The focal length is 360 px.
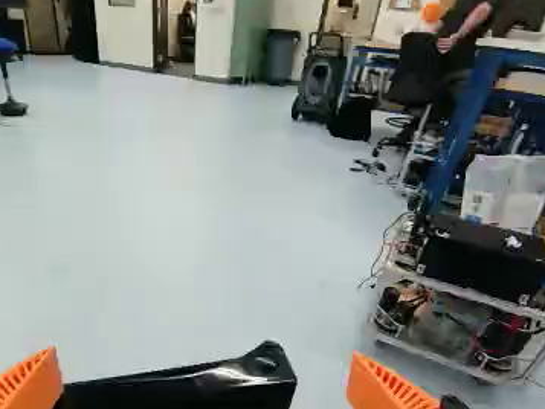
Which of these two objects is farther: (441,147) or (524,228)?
(441,147)

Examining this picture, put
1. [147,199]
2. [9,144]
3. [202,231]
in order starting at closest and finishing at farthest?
1. [202,231]
2. [147,199]
3. [9,144]

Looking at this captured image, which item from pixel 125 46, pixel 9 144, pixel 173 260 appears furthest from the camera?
pixel 125 46

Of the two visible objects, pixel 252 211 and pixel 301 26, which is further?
pixel 301 26

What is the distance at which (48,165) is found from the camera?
2.565 m

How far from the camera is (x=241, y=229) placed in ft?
6.845

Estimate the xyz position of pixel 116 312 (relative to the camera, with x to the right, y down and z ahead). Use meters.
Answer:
(-0.600, 0.410, 1.294)

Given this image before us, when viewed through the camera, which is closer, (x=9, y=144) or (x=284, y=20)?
(x=9, y=144)

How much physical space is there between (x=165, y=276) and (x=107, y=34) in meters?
7.443

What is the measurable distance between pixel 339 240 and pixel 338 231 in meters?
0.116

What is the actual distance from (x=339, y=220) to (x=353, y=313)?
92.0 cm

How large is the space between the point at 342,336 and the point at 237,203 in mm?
1245

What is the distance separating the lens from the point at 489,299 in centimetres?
115.4

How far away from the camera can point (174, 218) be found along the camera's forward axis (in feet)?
6.845

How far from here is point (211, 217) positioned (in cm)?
217.3

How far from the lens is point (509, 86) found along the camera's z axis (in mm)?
1844

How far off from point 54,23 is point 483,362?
9431 millimetres

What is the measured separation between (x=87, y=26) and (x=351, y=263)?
26.003ft

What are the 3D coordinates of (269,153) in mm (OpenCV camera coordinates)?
(-45, -448, 3557)

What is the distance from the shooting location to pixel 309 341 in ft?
4.376

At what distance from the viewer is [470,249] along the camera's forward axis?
1.151 m

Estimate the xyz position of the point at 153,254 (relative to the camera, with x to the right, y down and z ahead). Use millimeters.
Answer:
(-582, 238, 1719)

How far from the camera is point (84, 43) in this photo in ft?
25.053
